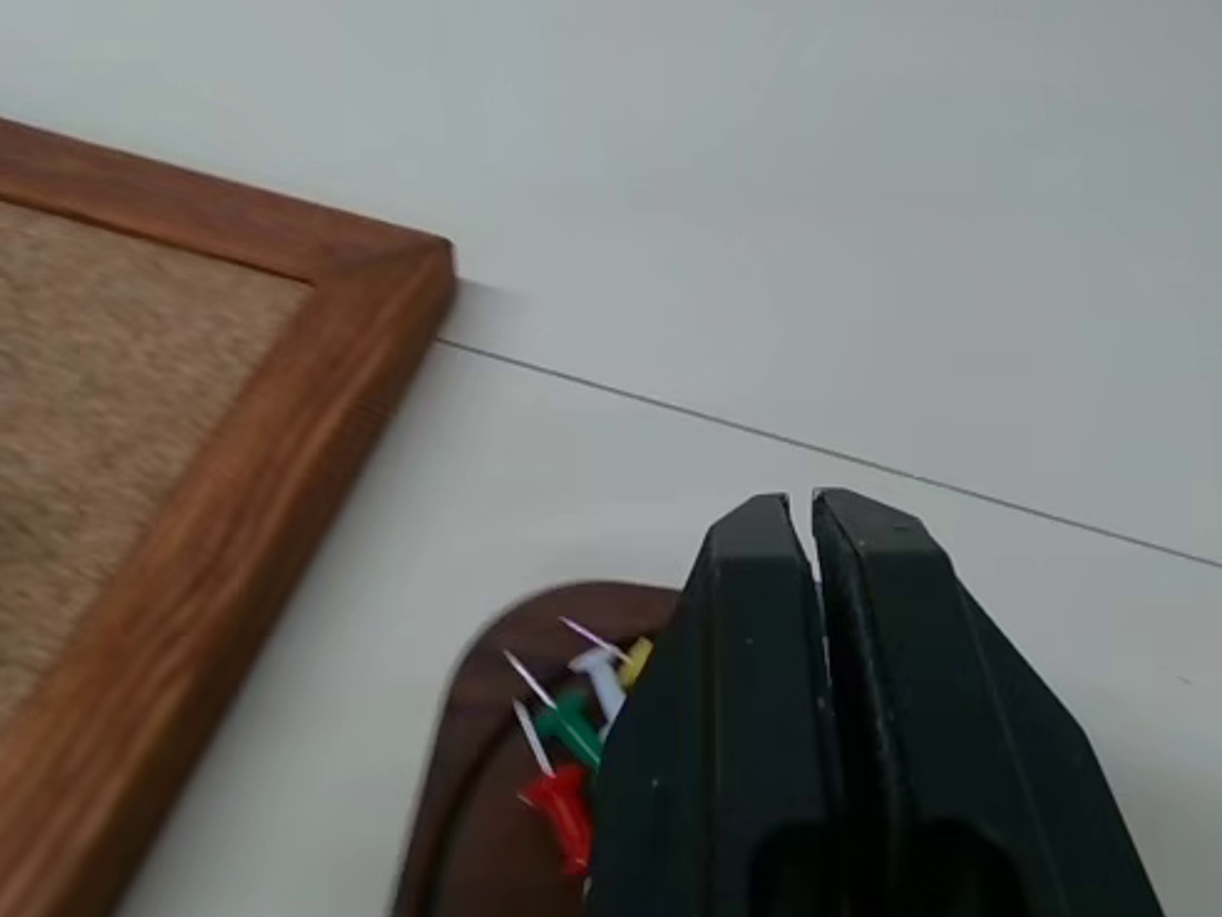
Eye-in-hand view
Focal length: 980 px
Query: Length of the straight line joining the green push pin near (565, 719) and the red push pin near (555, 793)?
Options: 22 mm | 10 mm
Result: 10 mm
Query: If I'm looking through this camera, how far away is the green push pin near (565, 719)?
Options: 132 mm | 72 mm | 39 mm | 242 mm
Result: 132 mm
